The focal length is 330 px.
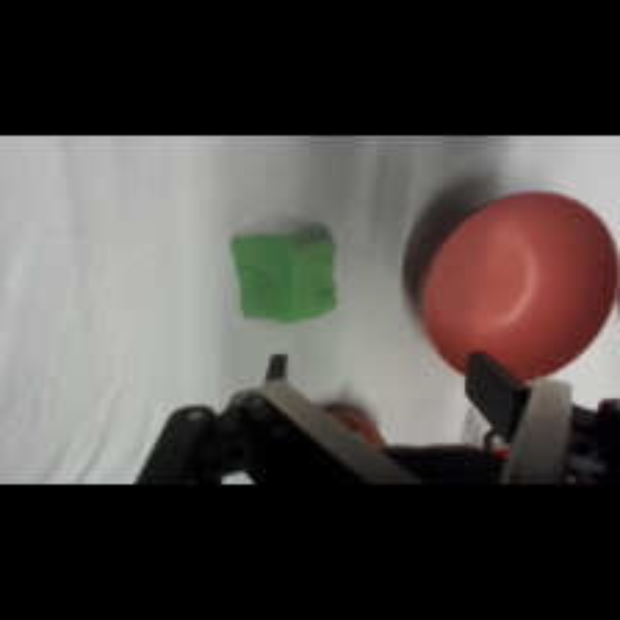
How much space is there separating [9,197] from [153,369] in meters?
0.205

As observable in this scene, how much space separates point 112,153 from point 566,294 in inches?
17.52

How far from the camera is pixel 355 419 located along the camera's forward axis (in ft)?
1.222

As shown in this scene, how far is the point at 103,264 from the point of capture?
327 millimetres

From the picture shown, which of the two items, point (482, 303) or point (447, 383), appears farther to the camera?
point (447, 383)

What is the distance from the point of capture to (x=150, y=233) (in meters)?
0.321

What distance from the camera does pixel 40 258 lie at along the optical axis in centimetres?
32.2

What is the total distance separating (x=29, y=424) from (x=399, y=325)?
0.425 meters

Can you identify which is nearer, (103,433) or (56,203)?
(56,203)

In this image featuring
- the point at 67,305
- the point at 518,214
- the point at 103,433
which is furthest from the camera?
the point at 103,433

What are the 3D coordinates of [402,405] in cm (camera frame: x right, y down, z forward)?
(10.6, 10.6, 38.9)

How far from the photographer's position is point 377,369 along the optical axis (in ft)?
1.228

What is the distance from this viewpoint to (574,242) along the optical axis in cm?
30.2

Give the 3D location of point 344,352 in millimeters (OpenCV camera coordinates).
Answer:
(37, 43, 367)

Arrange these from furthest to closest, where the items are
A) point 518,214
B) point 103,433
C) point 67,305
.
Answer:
point 103,433, point 67,305, point 518,214

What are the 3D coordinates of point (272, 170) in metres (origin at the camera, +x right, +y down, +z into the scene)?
(-0.036, -0.134, 0.310)

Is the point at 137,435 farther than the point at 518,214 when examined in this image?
Yes

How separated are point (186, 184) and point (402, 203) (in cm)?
20.5

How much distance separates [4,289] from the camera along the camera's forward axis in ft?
1.080

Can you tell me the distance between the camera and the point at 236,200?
0.316m

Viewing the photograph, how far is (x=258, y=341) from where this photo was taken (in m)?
0.358

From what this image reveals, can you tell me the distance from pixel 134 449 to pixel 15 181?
29.8 cm

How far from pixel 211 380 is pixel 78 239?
190 millimetres
